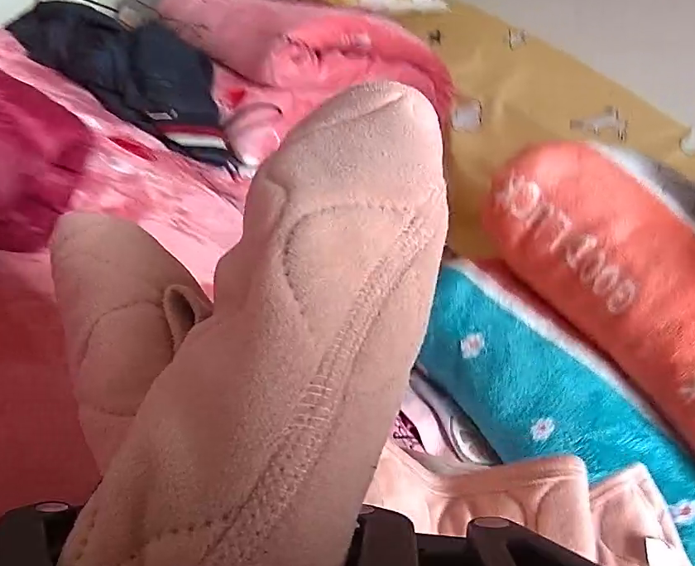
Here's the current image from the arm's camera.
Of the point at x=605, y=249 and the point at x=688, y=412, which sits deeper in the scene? point at x=605, y=249
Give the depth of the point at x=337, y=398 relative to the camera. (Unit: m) 0.090
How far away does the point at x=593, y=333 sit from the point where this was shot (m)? 0.525
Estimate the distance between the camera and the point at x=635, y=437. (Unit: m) 0.491
